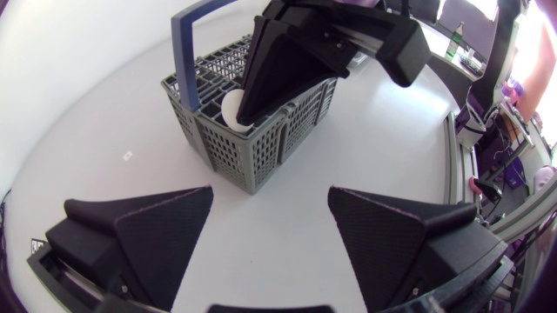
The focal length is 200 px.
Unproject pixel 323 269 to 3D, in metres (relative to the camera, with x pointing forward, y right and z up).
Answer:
(0.192, 0.062, -0.150)

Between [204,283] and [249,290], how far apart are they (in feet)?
0.170

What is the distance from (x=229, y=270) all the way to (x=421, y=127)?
1.489 ft

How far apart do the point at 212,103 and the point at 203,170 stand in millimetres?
129

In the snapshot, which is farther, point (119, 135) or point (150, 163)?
point (119, 135)

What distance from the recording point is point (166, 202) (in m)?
0.061

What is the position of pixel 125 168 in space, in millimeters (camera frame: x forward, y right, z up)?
(261, -239, -44)

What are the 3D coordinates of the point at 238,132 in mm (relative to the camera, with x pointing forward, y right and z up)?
(159, -26, 7)

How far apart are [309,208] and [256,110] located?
0.160 m

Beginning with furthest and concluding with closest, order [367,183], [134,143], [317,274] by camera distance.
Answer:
1. [134,143]
2. [367,183]
3. [317,274]

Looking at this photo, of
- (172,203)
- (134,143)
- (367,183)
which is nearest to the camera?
(172,203)

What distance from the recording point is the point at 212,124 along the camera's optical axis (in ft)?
0.555

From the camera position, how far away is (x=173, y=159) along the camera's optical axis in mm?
277

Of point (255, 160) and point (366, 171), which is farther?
point (366, 171)

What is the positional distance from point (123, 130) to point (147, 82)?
160mm

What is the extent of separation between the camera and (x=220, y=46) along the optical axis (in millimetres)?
513

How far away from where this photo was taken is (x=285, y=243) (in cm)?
21.2

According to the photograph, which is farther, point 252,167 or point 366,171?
point 366,171

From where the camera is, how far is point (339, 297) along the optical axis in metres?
0.167

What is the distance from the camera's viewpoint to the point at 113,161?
0.873ft

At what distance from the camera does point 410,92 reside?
427mm

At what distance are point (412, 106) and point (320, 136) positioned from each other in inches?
11.29

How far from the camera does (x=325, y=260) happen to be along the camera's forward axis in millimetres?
199
